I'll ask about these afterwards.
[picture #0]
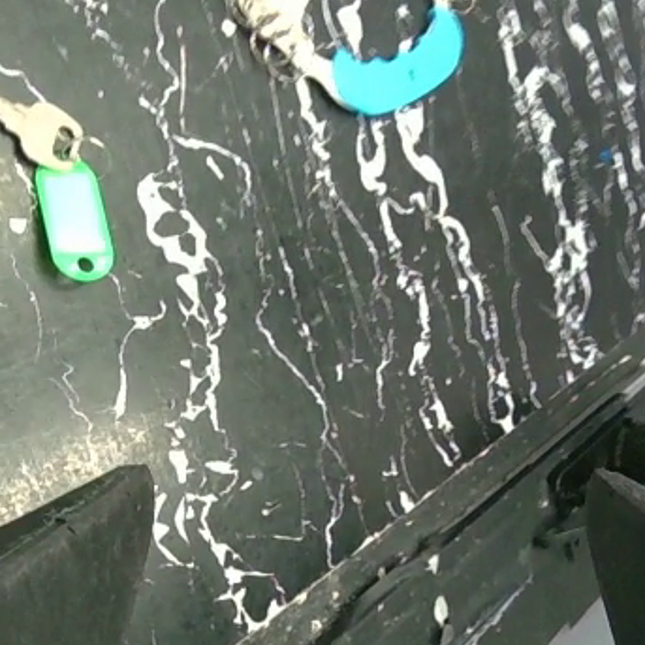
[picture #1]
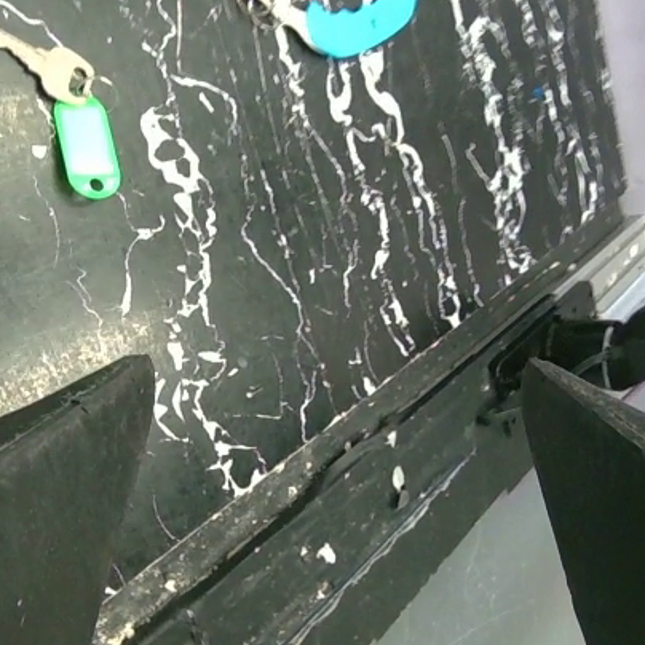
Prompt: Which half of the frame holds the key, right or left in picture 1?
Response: left

